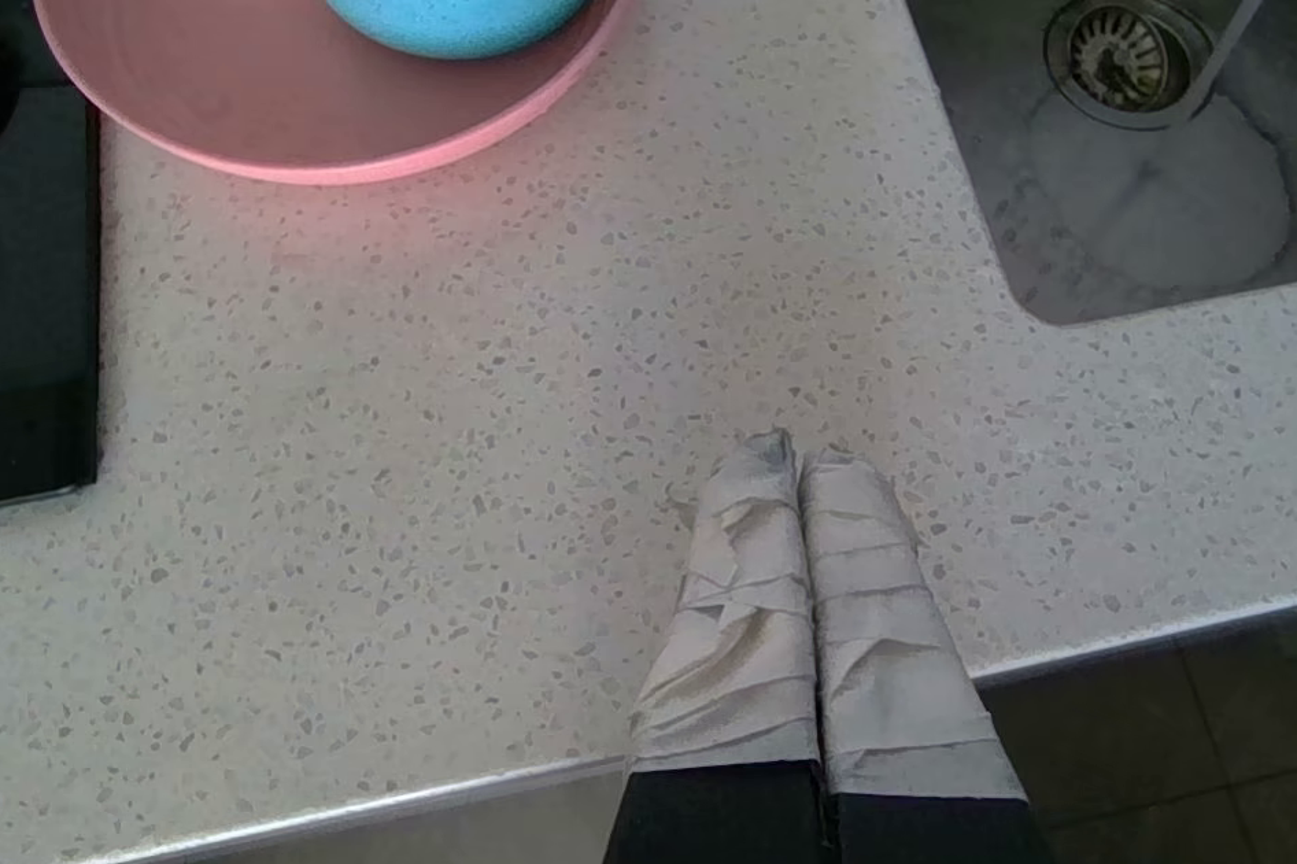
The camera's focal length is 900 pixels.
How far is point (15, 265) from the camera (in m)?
0.29
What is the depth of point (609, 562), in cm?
26.5
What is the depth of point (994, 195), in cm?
30.3
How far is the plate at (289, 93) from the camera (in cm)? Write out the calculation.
True size ≈ 14.7 cm
Endpoints: (84, 93), (564, 93)
Size in pixels = 564 - 84 = 480 px
Depth = focal length · true size / size in pixels = 900 · 14.7 / 480 = 27.6 cm
